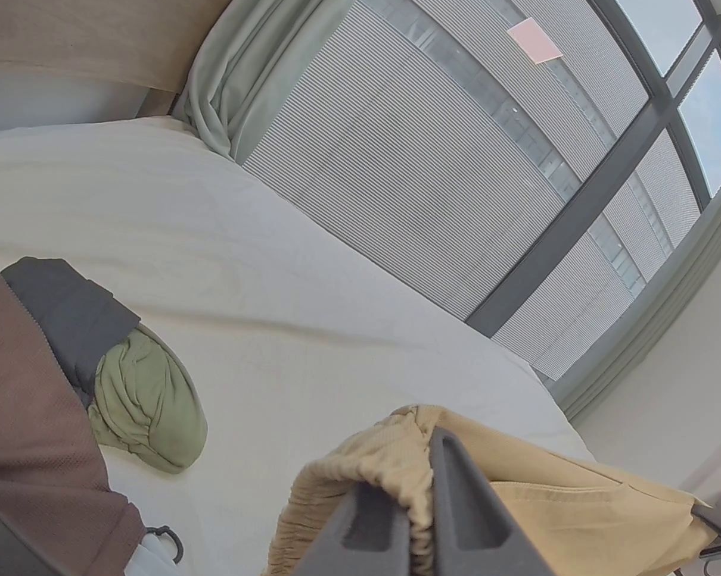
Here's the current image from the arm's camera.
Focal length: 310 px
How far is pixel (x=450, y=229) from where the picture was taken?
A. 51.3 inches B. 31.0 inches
A
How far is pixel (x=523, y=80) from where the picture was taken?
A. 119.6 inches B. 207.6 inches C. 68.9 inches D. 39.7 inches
D
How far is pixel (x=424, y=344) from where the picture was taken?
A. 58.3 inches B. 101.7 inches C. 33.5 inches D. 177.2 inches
C
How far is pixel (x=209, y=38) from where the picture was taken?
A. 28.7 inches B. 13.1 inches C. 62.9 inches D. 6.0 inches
A
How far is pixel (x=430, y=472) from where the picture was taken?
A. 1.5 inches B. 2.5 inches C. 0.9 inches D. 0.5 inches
B
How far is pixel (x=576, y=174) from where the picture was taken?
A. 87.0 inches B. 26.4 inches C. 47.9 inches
C
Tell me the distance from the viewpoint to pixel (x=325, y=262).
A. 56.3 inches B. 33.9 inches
B
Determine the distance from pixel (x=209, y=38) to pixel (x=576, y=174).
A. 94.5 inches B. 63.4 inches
B
